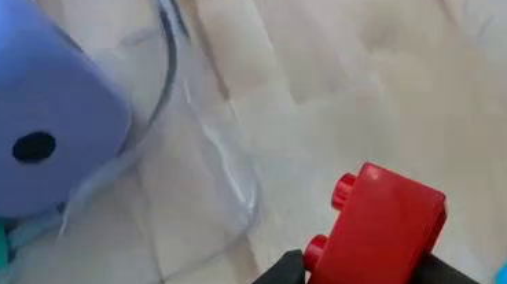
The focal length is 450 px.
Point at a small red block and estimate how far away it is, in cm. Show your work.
Pixel: (379, 243)
Opposite edges: (333, 226), (417, 265)
Apparent size = √((417 - 333)² + (265 - 226)²) = 93 px
True size ≈ 1.9 cm
Distance = focal length · true size / apparent size = 450 · 1.9 / 93 = 9.2 cm
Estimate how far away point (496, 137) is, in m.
0.20
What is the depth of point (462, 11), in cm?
22.4
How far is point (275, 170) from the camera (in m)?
0.21
